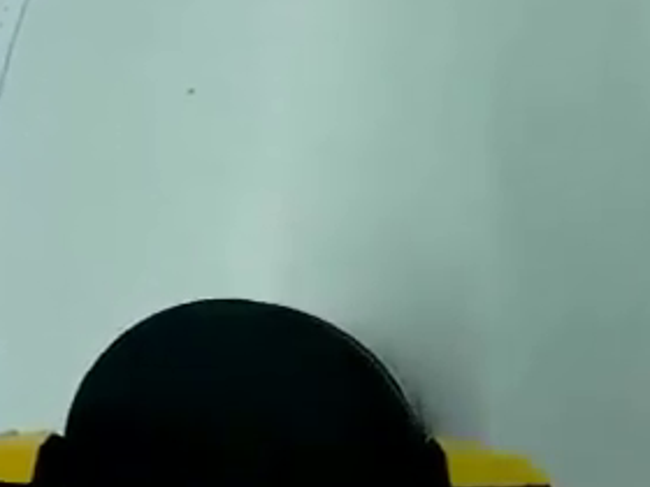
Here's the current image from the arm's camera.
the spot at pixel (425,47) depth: 9 inches
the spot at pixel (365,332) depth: 8 inches
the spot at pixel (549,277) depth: 8 inches
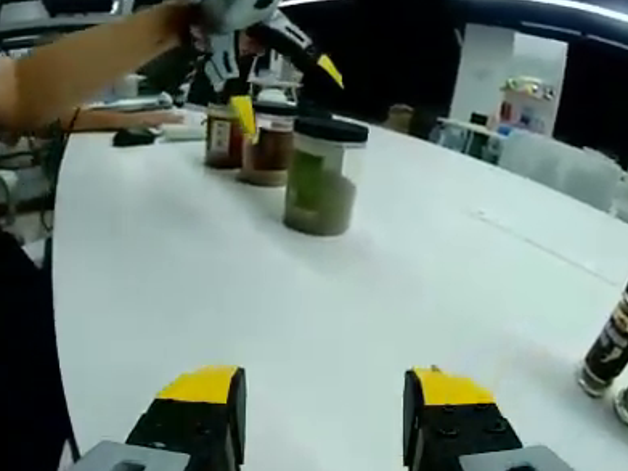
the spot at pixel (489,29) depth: 155 inches
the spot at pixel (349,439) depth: 6 inches
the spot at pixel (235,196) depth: 18 inches
